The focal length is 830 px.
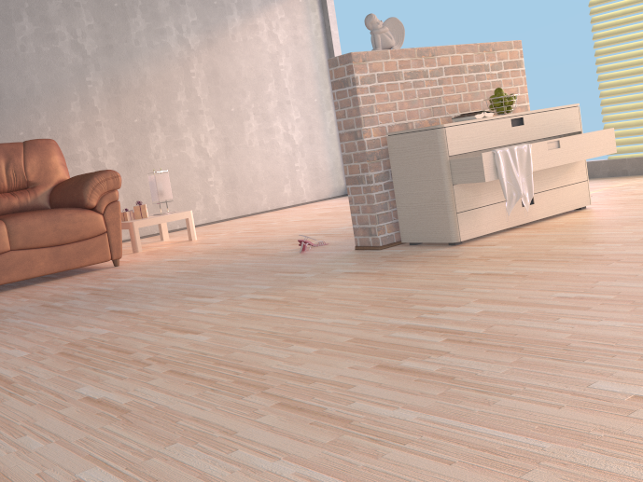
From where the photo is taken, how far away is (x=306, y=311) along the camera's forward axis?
3.10 meters

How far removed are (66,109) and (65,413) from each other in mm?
5353

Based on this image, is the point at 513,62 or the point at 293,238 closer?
the point at 513,62

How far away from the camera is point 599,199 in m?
5.16

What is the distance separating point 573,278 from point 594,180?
3776 millimetres

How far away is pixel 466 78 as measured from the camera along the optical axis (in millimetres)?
4855

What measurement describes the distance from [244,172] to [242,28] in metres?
1.44

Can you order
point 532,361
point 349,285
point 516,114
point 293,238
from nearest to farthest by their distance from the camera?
point 532,361 → point 349,285 → point 516,114 → point 293,238

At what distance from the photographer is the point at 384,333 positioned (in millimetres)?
2584

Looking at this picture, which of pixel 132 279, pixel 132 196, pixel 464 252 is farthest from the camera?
pixel 132 196

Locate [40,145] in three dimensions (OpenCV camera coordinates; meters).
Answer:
(-2.06, -0.70, 6.02)

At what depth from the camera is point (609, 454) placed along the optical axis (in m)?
1.46

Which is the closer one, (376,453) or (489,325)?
(376,453)

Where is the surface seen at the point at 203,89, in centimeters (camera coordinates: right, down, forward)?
(-113, -147, 794)

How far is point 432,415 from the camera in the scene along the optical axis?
1.79m

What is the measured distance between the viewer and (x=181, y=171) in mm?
7795

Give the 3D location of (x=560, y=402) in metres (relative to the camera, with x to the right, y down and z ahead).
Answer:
(0.50, 0.34, 1.75)

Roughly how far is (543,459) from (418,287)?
1.76 metres

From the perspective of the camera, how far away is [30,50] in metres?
6.92

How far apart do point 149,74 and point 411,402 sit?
6.27 meters

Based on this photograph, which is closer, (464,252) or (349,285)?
(349,285)

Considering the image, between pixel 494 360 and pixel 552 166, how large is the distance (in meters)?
2.38

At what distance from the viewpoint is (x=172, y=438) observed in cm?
190
